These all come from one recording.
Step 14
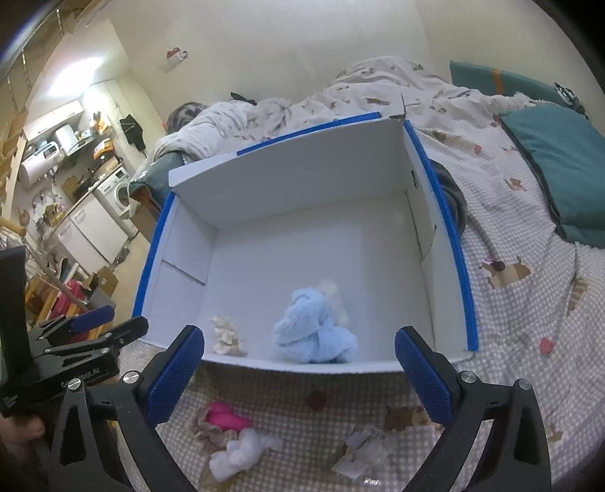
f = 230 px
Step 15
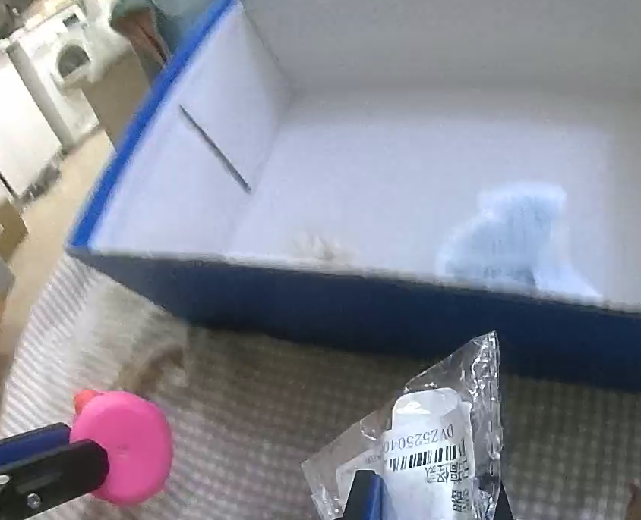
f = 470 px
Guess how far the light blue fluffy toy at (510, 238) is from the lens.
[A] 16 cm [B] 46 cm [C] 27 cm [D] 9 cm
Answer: A
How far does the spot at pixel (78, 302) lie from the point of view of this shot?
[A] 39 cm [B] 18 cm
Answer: A
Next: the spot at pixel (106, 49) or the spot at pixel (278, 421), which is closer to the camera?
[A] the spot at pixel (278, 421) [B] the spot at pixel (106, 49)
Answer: A
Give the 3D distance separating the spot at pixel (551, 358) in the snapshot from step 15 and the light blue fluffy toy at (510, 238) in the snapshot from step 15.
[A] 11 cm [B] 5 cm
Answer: B
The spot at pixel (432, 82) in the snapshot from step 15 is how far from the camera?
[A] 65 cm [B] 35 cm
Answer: B
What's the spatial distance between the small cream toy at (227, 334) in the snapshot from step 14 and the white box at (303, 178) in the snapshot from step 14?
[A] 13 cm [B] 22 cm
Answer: B
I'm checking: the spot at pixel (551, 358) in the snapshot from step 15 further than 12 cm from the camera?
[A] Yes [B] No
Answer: A
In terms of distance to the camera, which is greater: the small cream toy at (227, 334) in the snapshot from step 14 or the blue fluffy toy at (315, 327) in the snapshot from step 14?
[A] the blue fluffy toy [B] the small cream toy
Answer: B
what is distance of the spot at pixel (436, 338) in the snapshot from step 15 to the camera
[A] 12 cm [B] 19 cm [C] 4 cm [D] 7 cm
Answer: B
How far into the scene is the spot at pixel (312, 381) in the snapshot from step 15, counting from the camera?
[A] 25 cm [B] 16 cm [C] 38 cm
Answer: A
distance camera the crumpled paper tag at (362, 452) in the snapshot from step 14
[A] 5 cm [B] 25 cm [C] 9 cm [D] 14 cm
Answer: D
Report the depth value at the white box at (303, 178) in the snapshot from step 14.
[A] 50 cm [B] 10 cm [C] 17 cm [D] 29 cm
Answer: D
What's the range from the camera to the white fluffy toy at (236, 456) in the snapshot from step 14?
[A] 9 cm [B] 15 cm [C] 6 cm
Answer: B
